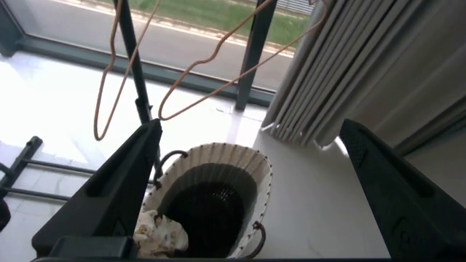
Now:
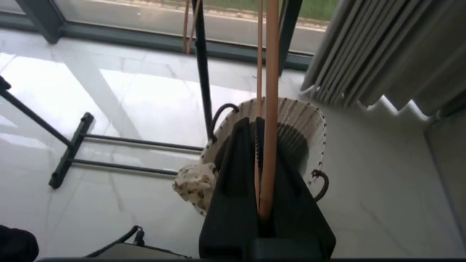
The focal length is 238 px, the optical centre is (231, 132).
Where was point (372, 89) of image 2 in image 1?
[327, 131]
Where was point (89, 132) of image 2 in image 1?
[34, 157]
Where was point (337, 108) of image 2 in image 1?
[295, 145]
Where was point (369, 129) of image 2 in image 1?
[323, 168]
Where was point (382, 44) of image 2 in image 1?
[333, 94]
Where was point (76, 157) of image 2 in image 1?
[15, 186]
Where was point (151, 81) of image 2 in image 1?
[110, 105]
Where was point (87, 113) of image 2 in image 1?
[34, 137]
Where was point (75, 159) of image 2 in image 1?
[12, 188]
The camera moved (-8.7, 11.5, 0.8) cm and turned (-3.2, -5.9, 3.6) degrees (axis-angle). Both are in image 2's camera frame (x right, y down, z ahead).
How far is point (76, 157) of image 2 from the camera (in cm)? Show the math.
Same point in image 1: (15, 186)
Lens distortion: small
Without the rotation = (15, 186) rotated by (3.2, 5.9, -3.6) degrees = (61, 180)
Disparity in y = 180 - 157 = 23 px
Pixels from centre = 180 - 132 = 48 px
Depth = (focal length * move down - pixels from centre * move ahead) / disparity = (238 * 11.5 - 48 * 0.8) / 23 = (2737 - 38.4) / 23 = 2698.6 / 23 = 117.3 cm
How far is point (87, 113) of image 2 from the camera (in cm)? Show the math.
Same point in image 1: (34, 137)
Lens distortion: small
Without the rotation = (34, 137) rotated by (3.2, 5.9, -3.6) degrees = (73, 135)
Disparity in y = 135 - 113 = 22 px
Pixels from centre = 135 - 132 = 3 px
Depth = (focal length * move down - pixels from centre * move ahead) / disparity = (238 * 11.5 - 3 * 0.8) / 22 = (2737 - 2.4) / 22 = 2734.6 / 22 = 124.3 cm
